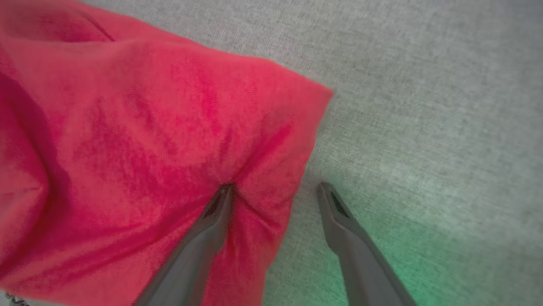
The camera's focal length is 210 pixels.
1. What depth does the camera see the point at (472,287) at, in millimetres? Leave out the unit.
78
2. Give me the range from the camera to the point at (468,58). I need it in millimetres. Leave out the unit.
86
3. How far off is the point at (500,219) from whoever took this picture, in millimetres? Leave out the unit.
78
4. How far back from the lens is the point at (159,127), in millimetres? Leave out the unit.
103
5. How far is it from the point at (500,219) over to the point at (159,127), in millimetres? Leave out the unit.
153
6. What's the length of the vector from the point at (307,124) to the point at (472,287), in millimetres? Leave out the unit.
93
7. Give me the range from the camera to the point at (261,44). I need it in millimetres. Leave out the unit.
104
8. What depth does the camera see the point at (354,23) at, in millimetres? Leave out the unit.
97
